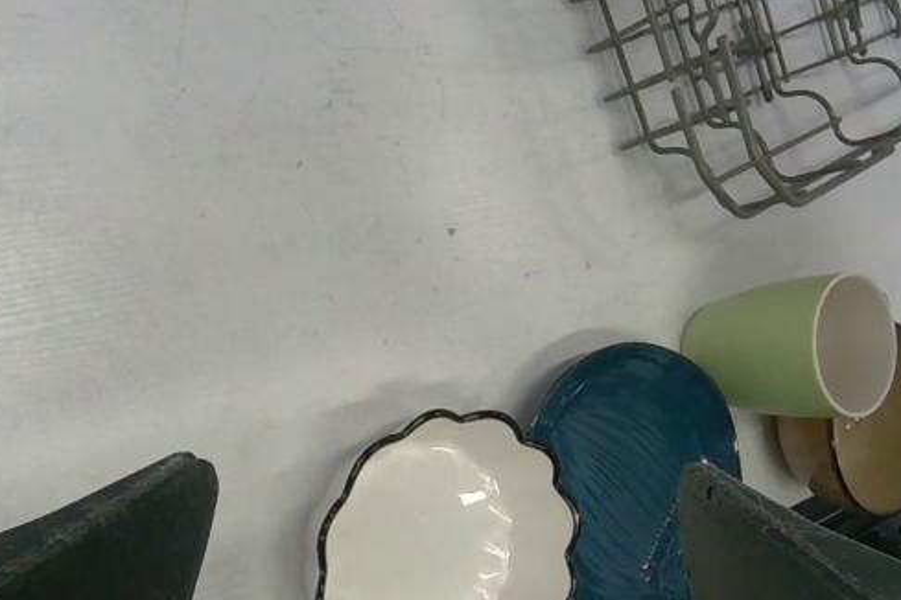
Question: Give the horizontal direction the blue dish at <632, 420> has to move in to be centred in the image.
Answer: left

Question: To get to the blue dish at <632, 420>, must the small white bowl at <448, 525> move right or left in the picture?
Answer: right

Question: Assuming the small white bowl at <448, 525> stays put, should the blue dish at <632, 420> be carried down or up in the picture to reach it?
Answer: down

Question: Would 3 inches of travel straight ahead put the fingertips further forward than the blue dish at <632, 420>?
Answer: no

